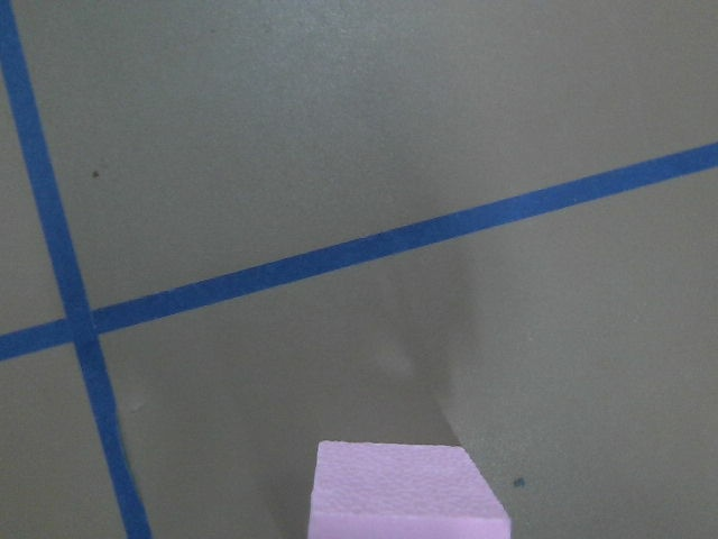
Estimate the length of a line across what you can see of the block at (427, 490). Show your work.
Actual size ≈ 5.2 cm
Edge pixels: (313, 490), (490, 490)
Size in pixels = 490 - 313 = 177 px
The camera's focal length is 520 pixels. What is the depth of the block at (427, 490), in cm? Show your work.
Distance = focal length * actual size / size in pixels = 520 * 5.2 / 177 = 15.3 cm
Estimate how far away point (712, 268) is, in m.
0.22
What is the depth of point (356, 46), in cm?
21.0
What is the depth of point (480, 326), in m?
0.21
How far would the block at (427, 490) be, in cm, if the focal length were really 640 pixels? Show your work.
Distance = focal length * actual size / size in pixels = 640 * 5.2 / 177 = 18.8 cm
